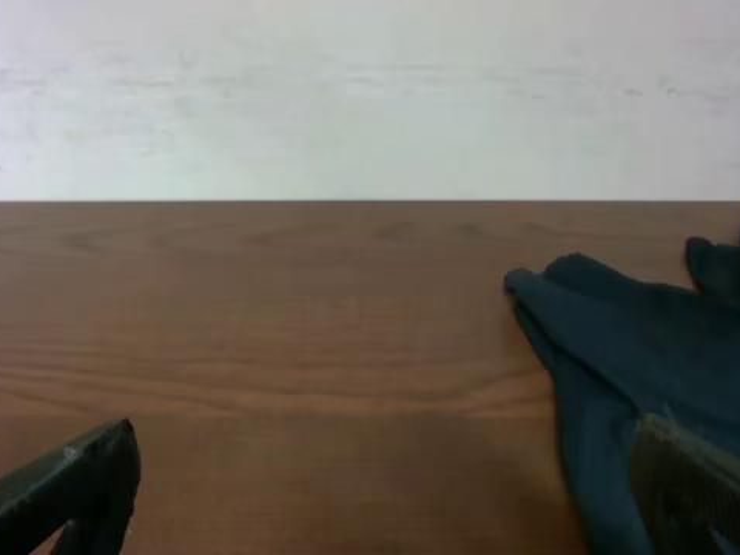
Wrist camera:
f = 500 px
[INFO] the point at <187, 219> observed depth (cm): 57.8
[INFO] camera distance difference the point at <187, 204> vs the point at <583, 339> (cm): 27.2
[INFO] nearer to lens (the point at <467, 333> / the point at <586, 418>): point at <586, 418>
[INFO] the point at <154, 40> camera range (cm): 52.9
